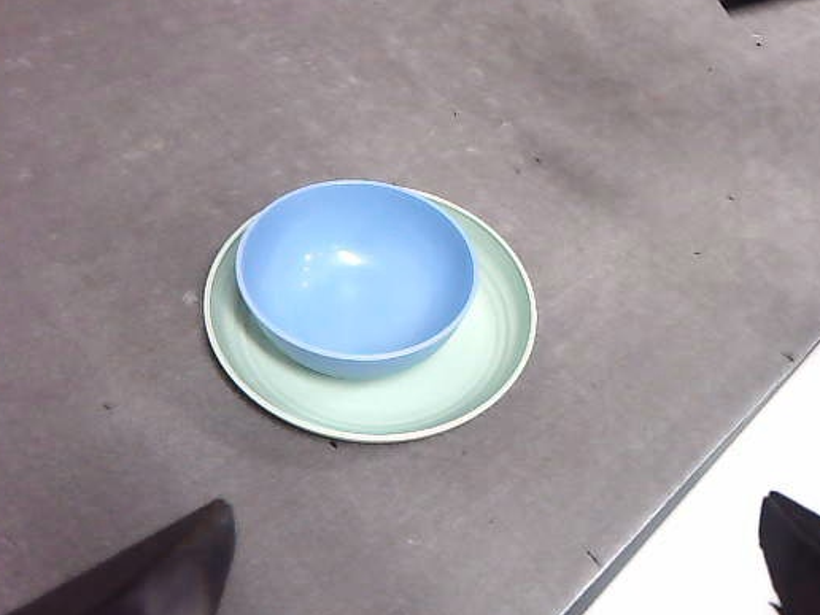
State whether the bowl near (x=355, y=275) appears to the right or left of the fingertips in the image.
Left.
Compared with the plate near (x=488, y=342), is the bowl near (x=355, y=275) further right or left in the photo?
Left.
